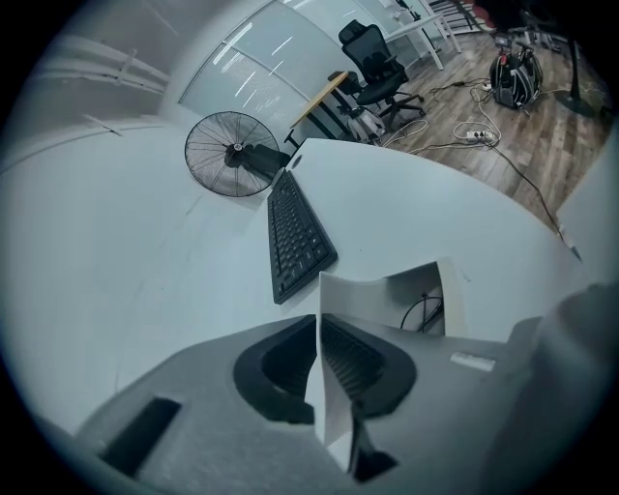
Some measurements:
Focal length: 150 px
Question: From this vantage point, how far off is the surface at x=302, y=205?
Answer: 300 millimetres

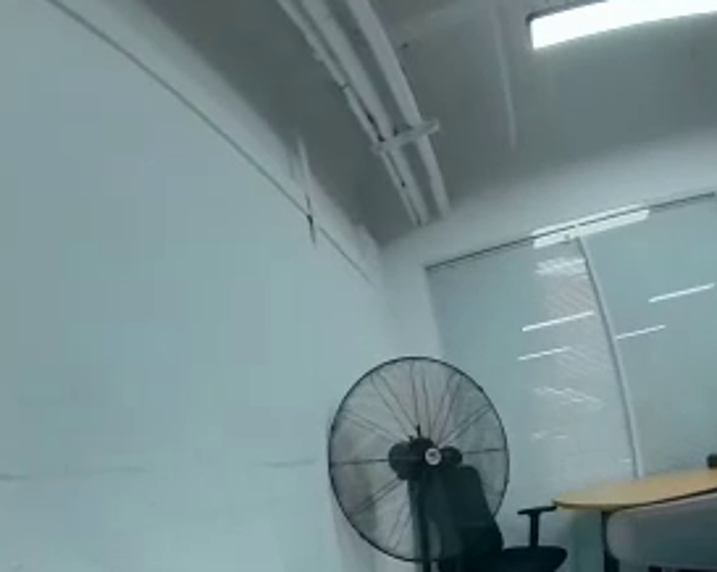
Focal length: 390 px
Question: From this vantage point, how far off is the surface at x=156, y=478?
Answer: 573 millimetres

